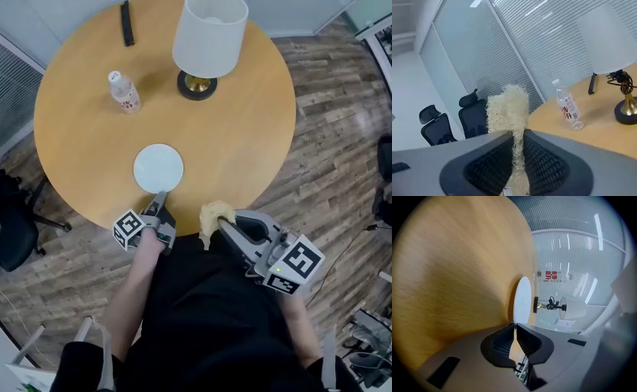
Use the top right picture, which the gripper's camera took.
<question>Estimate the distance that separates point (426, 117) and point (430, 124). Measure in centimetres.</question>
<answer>approx. 10.4 cm</answer>
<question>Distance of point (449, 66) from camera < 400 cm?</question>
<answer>yes</answer>
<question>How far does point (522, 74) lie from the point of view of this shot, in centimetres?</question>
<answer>approx. 119.1 cm</answer>
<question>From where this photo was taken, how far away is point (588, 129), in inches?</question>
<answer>approx. 17.3 in</answer>
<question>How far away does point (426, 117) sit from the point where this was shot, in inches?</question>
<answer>approx. 55.4 in</answer>
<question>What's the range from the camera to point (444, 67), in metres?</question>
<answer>approx. 1.815 m</answer>
